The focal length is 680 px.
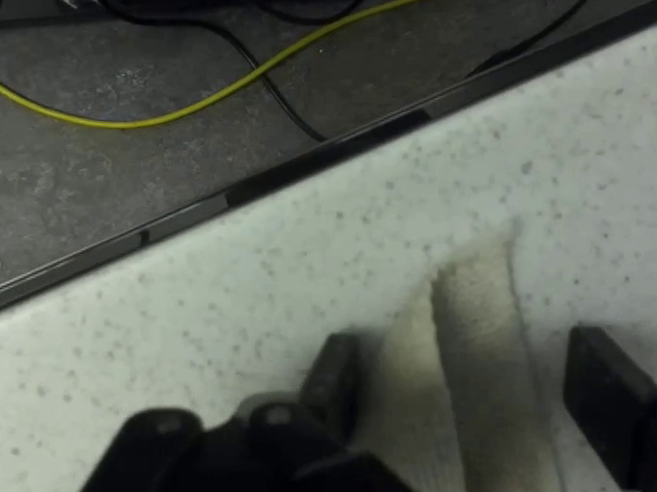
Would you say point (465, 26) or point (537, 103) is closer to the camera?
point (537, 103)

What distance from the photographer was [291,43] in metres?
1.045

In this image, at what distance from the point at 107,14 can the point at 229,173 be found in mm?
283

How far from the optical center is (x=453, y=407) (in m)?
0.164

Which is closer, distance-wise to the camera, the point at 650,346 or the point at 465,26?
the point at 650,346

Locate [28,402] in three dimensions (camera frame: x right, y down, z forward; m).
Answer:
(-0.073, 0.038, 0.163)

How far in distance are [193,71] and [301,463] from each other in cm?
100.1

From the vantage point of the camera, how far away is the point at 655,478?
0.121 meters

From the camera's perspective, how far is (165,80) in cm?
104.3

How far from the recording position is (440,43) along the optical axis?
105.5 cm

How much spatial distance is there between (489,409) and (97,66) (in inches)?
39.55

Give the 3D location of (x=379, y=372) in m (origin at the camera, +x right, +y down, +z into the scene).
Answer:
(0.012, 0.031, 0.164)

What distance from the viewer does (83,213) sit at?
1.062 metres

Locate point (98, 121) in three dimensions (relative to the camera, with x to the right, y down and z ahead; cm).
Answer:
(-35.2, -19.0, 104.8)

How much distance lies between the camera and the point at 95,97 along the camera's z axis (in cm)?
104.3

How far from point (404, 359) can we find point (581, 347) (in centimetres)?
4.2

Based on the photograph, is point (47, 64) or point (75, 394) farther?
point (47, 64)

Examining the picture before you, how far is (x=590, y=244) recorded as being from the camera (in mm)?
164

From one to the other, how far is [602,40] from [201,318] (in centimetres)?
11.8

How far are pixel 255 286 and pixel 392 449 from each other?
5.2cm

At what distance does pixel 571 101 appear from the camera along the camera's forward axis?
160 millimetres
